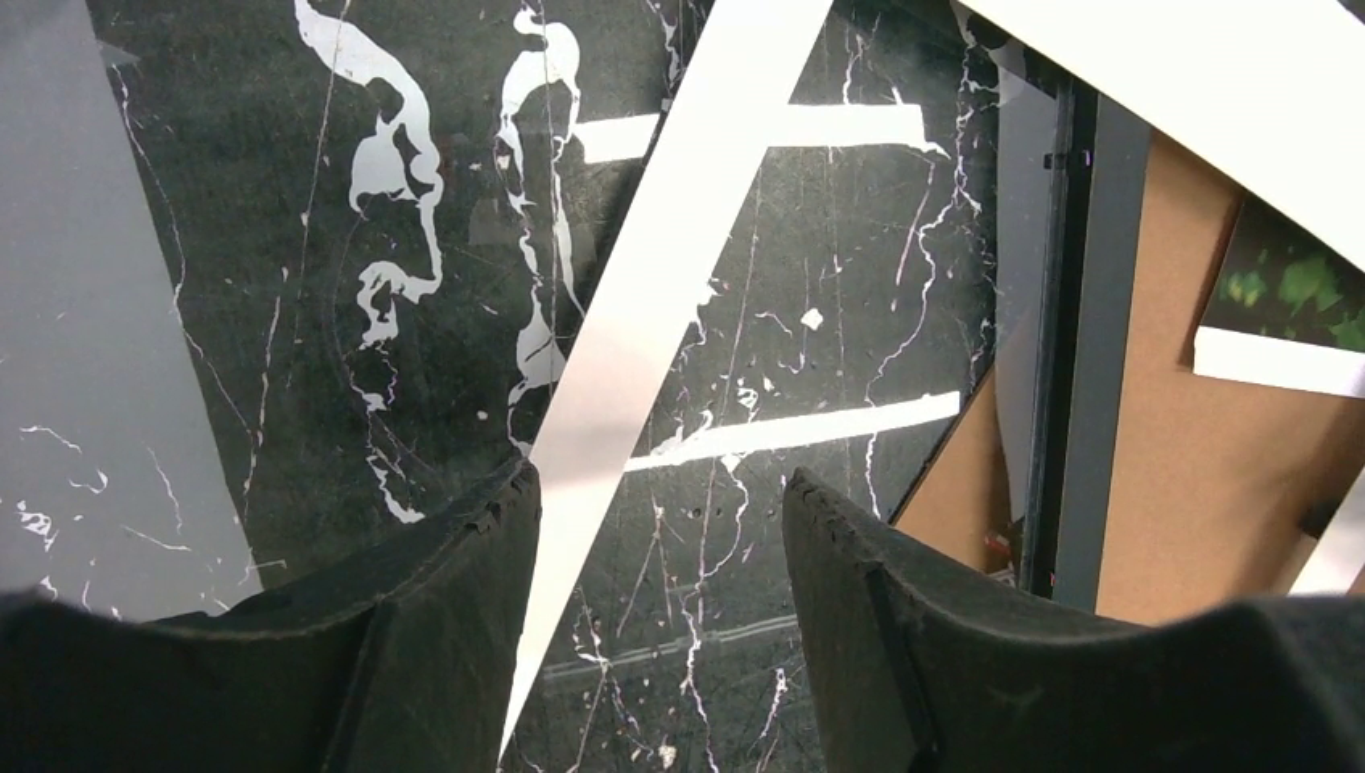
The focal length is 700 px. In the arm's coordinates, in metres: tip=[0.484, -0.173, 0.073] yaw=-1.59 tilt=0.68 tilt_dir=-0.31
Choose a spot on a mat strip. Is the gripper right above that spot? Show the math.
Mat strip: at (644, 321)
Going straight down, the gripper lands at: (623, 419)
Gap right in the image ≈ 0.005 m
Gap up in the image ≈ 0.027 m
Image right, in the arm's axes = (cos(yaw), sin(yaw)) = (cos(-1.59), sin(-1.59)) = (-0.019, -1.000)
Image up, in the arm's axes = (-sin(yaw), cos(yaw)) = (1.000, -0.019)
Move = gap right · image right + gap up · image up = 0.005 · (-0.019, -1.000) + 0.027 · (1.000, -0.019) = (0.027, -0.006) m
New position = tip + move = (0.484, -0.173) + (0.027, -0.006) = (0.511, -0.179) m
Distance to move = √(0.027² + (-0.006)²) = 0.028 m
Lined up (within 0.02 m)? 0.028 ≥ 0.02, so no
